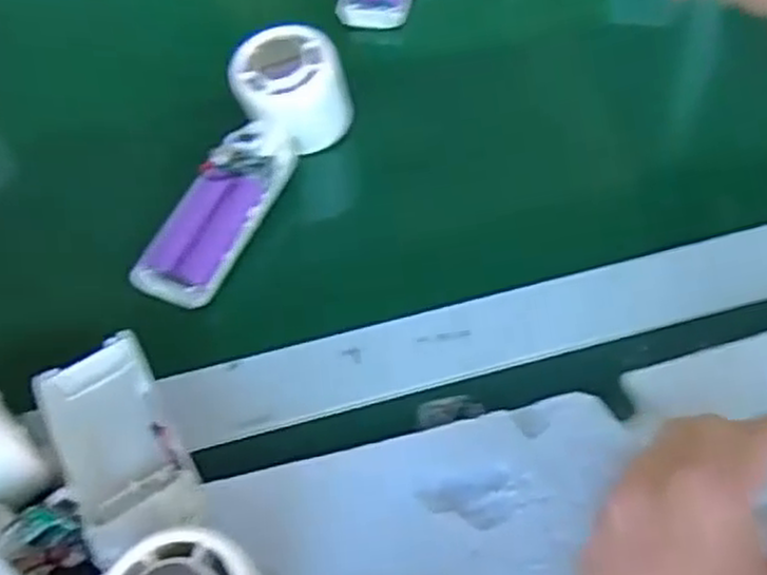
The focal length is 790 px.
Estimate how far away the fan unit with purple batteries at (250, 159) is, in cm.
44.3
